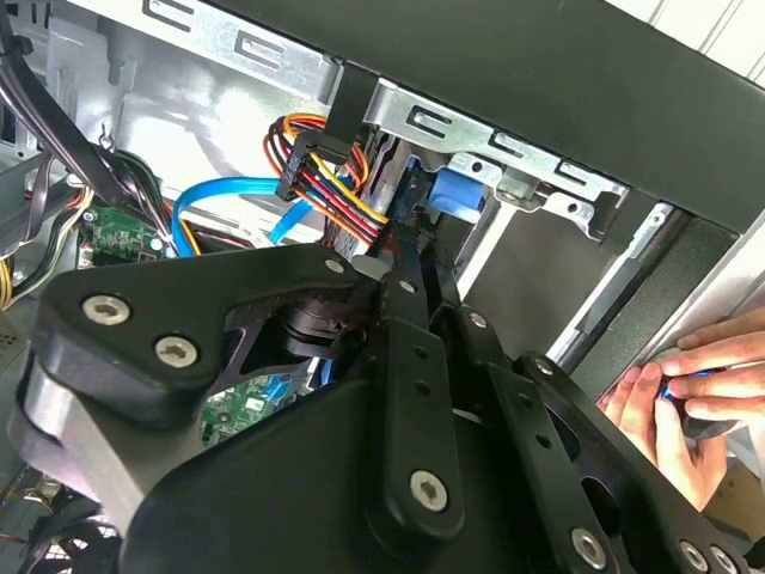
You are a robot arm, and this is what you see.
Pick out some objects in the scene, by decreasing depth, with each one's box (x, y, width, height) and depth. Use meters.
1. green circuit board: [201, 377, 74, 70]; 0.389 m
2. black computer fan: [20, 493, 101, 81]; 0.342 m
3. black cable bundle: [13, 207, 63, 86]; 0.306 m
4. green circuit board: [87, 207, 76, 60]; 0.303 m
5. black cable bundle: [98, 148, 74, 97]; 0.228 m
6. black cable bundle: [22, 152, 32, 92]; 0.215 m
7. multicolored power cable: [263, 114, 124, 130]; 0.156 m
8. black cable bundle: [0, 1, 135, 211]; 0.153 m
9. blue plastic latch: [429, 169, 54, 55]; 0.150 m

